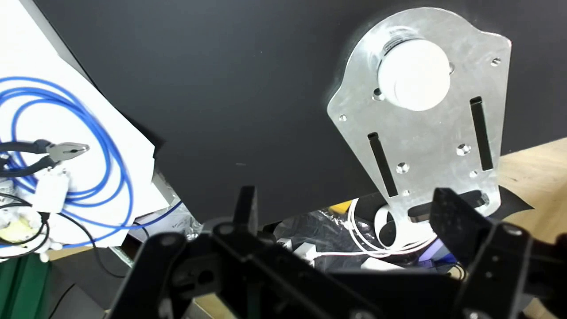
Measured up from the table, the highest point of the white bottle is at 10.0 cm.
